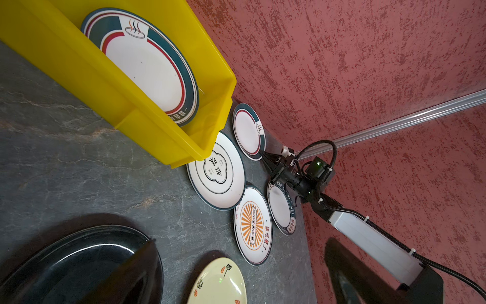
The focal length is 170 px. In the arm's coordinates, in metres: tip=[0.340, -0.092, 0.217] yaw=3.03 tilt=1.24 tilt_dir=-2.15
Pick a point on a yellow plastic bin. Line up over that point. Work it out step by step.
Yellow plastic bin: pixel (39, 24)
Going straight down, the gripper lands at: (101, 257)
Offset right in the image ≈ -0.133 m
Offset up in the image ≈ 0.174 m
Image right, in the arm's axes = (cos(yaw), sin(yaw)) = (cos(3.03), sin(3.03)) = (-0.994, 0.111)
Image up, in the arm's axes = (-sin(yaw), cos(yaw)) = (-0.111, -0.994)
Move = offset right × image right + offset up × image up = -0.133 × (-0.994, 0.111) + 0.174 × (-0.111, -0.994) = (0.113, -0.188) m
New position = tip + move = (0.340, -0.092) + (0.113, -0.188) = (0.453, -0.280) m
Distance to move = √(0.113² + (-0.188)²) = 0.219 m
Lined up already (within 0.02 m)? 0.219 ≥ 0.02, so no
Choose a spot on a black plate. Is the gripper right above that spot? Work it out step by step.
Black plate: pixel (68, 268)
Going straight down, the gripper lands at: (101, 257)
Offset right in the image ≈ -0.025 m
Offset up in the image ≈ -0.009 m
Image right, in the arm's axes = (cos(yaw), sin(yaw)) = (cos(3.03), sin(3.03)) = (-0.994, 0.111)
Image up, in the arm's axes = (-sin(yaw), cos(yaw)) = (-0.111, -0.994)
Move = offset right × image right + offset up × image up = -0.025 × (-0.994, 0.111) + (-0.009) × (-0.111, -0.994) = (0.026, 0.006) m
New position = tip + move = (0.340, -0.092) + (0.026, 0.006) = (0.366, -0.086) m
Distance to move = √(0.026² + 0.006²) = 0.027 m
Lined up (within 0.02 m)? 0.027 ≥ 0.02, so no
